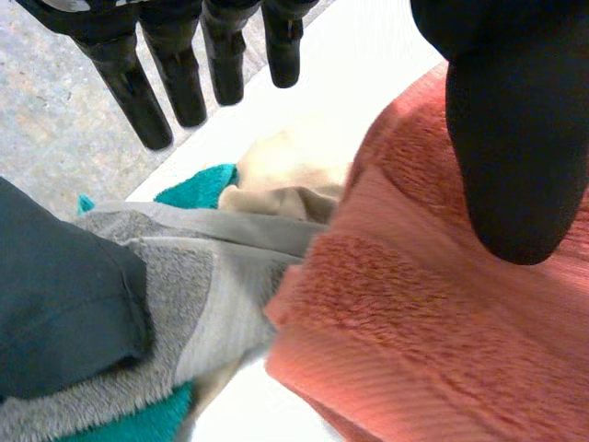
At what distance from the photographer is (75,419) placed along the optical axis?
0.173 m

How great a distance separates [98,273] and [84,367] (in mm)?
47

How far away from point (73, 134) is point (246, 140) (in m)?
0.261

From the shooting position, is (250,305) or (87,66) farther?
(87,66)

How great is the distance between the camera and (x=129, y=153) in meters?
0.553

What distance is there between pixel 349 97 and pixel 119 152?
36.4 centimetres

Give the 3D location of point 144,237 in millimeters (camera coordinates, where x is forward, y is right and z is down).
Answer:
(238, -100, 9)

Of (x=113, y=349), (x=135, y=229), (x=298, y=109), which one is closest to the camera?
(x=113, y=349)

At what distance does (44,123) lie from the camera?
1.604 ft

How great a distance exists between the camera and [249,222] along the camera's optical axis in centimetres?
21.2

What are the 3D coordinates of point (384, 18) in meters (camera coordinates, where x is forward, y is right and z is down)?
(0.450, 0.111, -0.258)

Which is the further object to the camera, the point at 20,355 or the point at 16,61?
the point at 16,61

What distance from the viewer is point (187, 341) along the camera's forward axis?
0.608 ft

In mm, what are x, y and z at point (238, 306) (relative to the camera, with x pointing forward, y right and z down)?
(191, -30, 43)

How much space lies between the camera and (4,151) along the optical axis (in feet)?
1.573

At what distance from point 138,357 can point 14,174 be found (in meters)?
0.460

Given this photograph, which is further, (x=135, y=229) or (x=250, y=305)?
(x=135, y=229)

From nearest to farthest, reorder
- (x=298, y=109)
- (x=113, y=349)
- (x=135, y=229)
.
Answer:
(x=113, y=349) → (x=135, y=229) → (x=298, y=109)

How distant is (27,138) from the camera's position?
1.594 ft

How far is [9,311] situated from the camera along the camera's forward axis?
0.170 meters

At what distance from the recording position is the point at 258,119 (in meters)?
0.474

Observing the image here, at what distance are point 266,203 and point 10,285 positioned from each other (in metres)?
0.135

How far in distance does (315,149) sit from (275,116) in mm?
190
